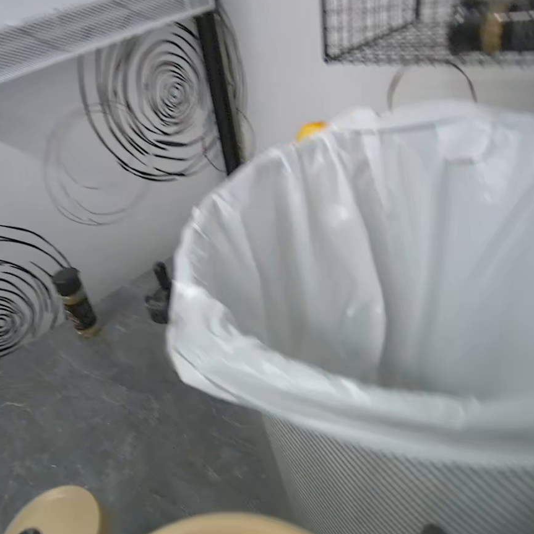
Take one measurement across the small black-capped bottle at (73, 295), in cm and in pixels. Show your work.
Physical size ≈ 11.2 cm
Endpoints: (62, 268), (90, 337)
Size in pixels = sqrt((90 - 62)^2 + (337 - 268)^2) = 74 px
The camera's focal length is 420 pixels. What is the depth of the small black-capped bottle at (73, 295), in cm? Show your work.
Distance = focal length * physical size / size in pixels = 420 * 11.2 / 74 = 63.6 cm
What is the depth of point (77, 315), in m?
0.653
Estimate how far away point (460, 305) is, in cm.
32.5
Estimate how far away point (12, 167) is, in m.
0.664
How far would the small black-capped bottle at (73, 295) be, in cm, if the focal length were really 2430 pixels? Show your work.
Distance = focal length * physical size / size in pixels = 2430 * 11.2 / 74 = 367.8 cm
